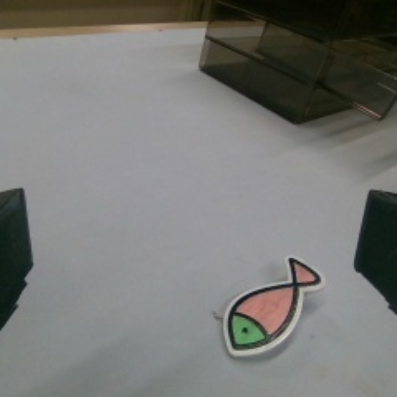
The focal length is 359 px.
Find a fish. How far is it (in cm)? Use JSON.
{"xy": [271, 303], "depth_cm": 14.9}
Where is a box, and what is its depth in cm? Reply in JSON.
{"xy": [332, 57], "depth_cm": 27.5}
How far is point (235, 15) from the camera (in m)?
0.33
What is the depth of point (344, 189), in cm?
23.9
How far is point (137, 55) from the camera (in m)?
0.40
